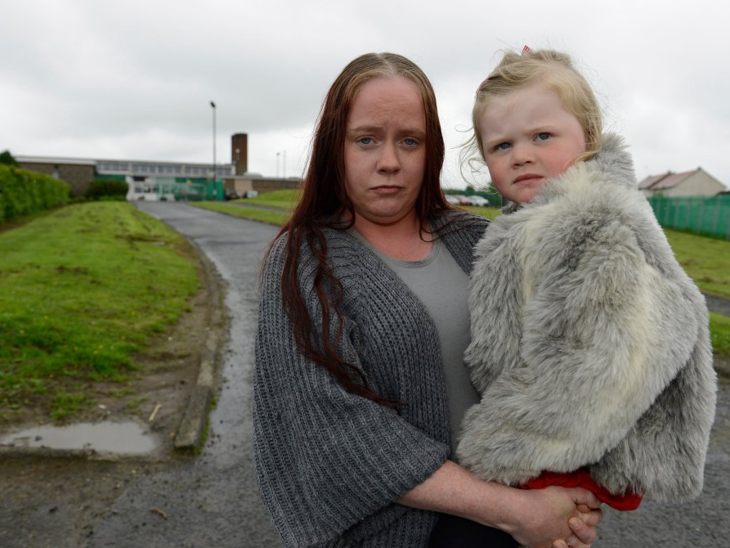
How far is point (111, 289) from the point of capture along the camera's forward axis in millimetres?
9488

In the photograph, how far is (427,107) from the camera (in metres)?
1.74

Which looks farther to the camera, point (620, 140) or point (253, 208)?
point (253, 208)

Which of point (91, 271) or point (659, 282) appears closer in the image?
point (659, 282)

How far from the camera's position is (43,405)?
16.3 ft

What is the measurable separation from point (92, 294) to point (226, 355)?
3.33m

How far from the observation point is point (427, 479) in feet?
4.79

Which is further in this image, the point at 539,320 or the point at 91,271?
the point at 91,271

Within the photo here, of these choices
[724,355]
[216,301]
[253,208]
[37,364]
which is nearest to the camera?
[37,364]

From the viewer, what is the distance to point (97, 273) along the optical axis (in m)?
10.6

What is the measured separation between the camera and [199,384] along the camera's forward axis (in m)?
5.77

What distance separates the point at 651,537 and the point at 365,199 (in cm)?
301

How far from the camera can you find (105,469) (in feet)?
13.6

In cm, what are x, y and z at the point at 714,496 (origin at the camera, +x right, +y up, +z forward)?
(234, -149, 396)

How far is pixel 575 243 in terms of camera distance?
4.71 ft

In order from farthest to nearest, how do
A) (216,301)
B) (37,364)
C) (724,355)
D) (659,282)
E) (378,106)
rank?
(216,301), (724,355), (37,364), (378,106), (659,282)

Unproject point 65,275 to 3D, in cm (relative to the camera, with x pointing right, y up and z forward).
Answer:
(-517, -2, 1019)

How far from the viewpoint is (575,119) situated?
70.0 inches

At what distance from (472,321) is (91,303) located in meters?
7.92

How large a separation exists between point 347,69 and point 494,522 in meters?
1.31

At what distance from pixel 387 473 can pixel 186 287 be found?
986 centimetres

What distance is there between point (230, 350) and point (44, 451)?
9.67ft

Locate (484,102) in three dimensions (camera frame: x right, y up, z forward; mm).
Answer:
(382, 548, 1892)
